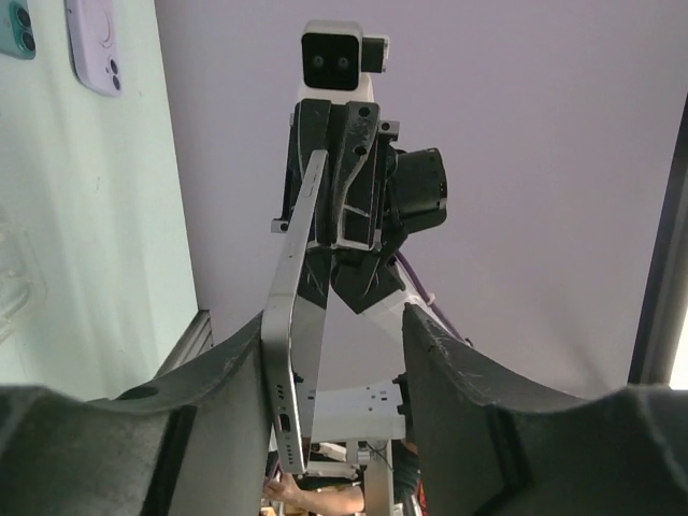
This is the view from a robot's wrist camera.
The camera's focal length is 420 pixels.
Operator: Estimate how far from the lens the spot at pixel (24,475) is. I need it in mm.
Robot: 33 mm or so.
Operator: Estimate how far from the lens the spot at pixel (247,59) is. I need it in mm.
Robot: 703 mm or so.
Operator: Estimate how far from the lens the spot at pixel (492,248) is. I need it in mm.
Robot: 819 mm or so.
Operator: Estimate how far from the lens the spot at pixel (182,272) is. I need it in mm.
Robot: 714 mm or so.
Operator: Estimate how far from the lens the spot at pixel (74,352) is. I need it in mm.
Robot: 406 mm or so.
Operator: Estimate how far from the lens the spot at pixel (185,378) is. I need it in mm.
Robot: 81 mm or so.
